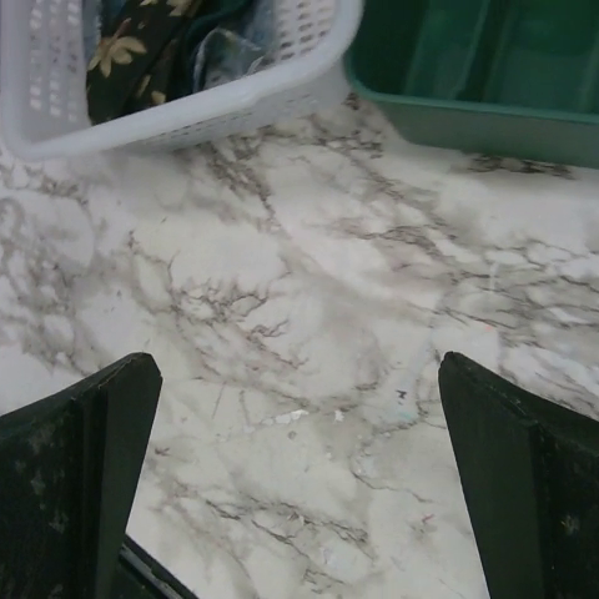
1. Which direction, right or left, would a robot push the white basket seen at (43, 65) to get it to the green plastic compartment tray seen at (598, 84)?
right
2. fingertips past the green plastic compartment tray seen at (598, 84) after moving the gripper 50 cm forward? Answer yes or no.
yes
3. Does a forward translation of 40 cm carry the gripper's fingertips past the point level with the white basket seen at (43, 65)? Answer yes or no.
yes
